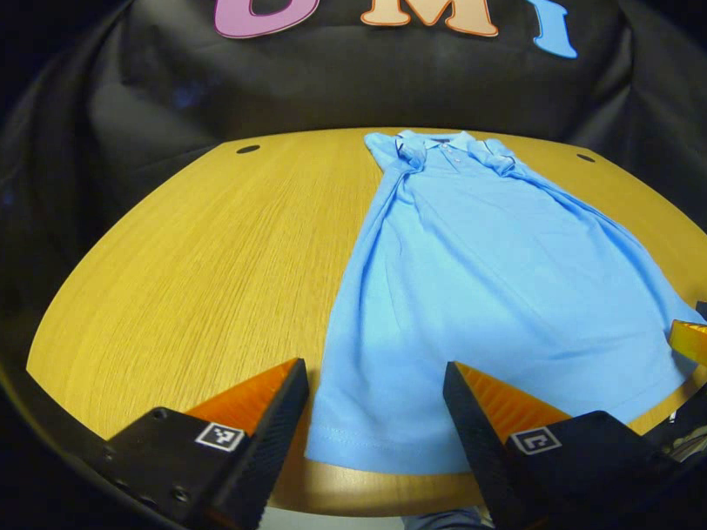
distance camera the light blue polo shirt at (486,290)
0.192m

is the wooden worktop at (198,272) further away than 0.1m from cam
yes

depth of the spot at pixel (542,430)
0.061m

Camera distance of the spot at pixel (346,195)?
0.320m

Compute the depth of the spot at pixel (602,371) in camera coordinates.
0.121m

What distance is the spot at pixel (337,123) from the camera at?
0.597m

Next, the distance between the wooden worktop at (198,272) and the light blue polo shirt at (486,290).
0.246m

